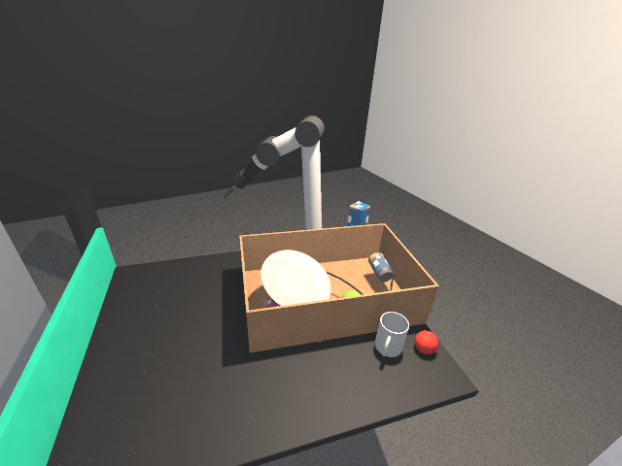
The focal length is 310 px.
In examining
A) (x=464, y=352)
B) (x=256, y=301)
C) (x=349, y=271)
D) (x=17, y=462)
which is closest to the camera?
(x=17, y=462)

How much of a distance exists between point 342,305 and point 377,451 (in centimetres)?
110.5

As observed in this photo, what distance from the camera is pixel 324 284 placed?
111.5 centimetres

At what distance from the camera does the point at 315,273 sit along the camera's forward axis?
1140 mm

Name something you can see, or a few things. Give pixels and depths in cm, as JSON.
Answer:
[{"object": "plate", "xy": [294, 278], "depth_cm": 109.4}, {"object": "jar", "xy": [380, 267], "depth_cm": 116.7}, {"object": "mug", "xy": [389, 337], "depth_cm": 90.6}]

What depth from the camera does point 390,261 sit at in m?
1.286

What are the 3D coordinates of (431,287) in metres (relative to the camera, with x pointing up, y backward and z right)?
(-0.173, -0.986, 0.378)

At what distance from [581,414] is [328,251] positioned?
1.803 meters

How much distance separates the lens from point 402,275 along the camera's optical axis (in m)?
1.194

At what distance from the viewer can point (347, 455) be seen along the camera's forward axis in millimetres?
1539

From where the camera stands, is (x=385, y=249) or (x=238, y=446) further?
(x=385, y=249)

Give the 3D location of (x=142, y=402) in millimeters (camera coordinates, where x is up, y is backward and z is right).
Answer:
(-436, -805, -434)

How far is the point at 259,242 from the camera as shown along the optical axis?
1.212 meters

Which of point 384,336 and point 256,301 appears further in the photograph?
point 256,301

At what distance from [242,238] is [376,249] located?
58.3 centimetres

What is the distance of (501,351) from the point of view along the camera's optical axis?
2.114m

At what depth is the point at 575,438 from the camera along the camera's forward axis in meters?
1.662

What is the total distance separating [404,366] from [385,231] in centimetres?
55.1
